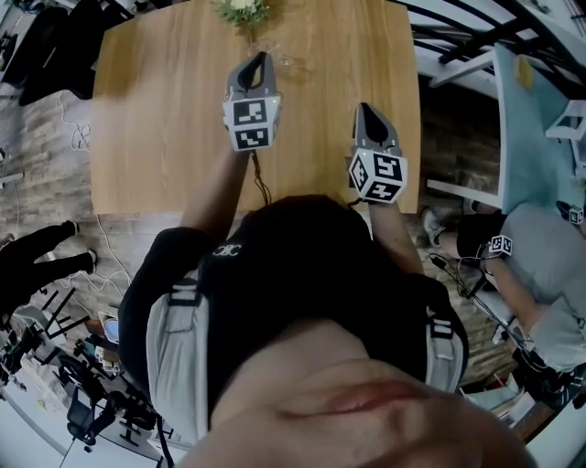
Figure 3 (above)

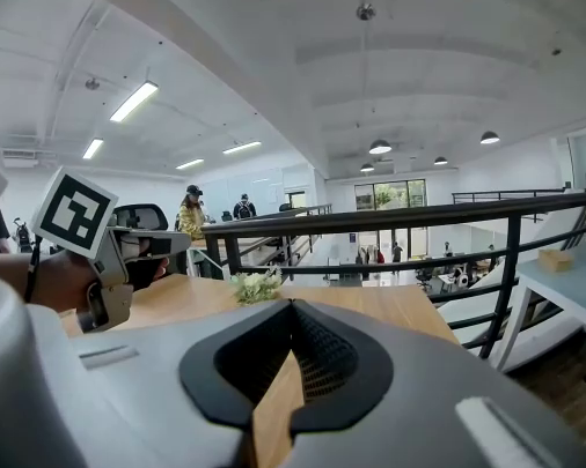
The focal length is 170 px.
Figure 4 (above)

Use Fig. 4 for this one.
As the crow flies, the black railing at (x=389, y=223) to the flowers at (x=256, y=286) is fifty-five centimetres.
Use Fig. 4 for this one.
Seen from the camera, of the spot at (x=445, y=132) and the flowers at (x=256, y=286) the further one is the spot at (x=445, y=132).
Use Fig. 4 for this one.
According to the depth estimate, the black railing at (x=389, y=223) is sixty-three centimetres from the camera.
